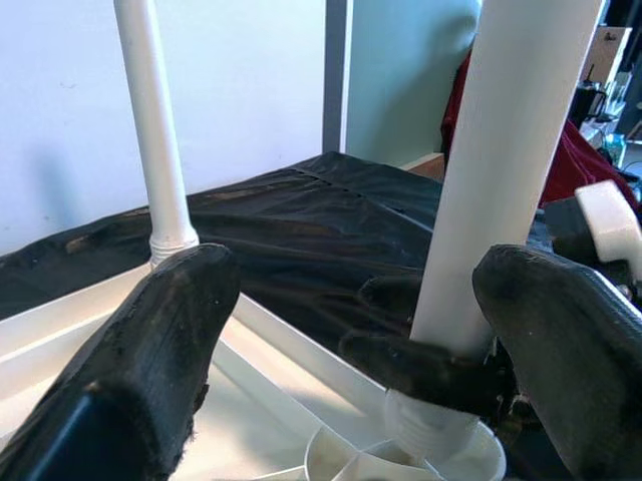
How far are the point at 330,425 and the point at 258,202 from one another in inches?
19.02

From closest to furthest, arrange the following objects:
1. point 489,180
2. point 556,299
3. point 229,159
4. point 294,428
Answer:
point 556,299 → point 489,180 → point 294,428 → point 229,159

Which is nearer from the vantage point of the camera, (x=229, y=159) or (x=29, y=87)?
(x=29, y=87)

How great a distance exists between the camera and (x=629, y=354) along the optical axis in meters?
0.06

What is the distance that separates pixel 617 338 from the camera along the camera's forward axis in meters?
0.06

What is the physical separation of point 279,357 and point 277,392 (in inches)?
2.56

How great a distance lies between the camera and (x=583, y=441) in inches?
2.59

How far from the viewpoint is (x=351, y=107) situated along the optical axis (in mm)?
1091

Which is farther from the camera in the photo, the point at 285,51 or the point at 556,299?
the point at 285,51

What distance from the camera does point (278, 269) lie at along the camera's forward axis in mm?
534

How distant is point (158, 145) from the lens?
35.8cm

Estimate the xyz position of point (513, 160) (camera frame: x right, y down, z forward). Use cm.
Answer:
(6.4, -2.7, 13.6)

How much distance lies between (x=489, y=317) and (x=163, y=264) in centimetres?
7.6

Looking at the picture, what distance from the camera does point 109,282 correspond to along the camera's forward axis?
0.43m

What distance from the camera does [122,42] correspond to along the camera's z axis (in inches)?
13.86

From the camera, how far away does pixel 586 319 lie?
0.07 meters

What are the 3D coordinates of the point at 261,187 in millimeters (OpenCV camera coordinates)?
(-127, -101, 794)

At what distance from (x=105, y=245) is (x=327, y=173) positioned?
1.519ft

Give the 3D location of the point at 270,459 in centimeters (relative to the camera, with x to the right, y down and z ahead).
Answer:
(-4.0, 16.1, 28.9)

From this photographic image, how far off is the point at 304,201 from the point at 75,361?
0.70 m

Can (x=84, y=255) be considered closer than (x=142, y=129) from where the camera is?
No

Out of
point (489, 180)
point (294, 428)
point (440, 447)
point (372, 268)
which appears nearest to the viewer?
point (489, 180)
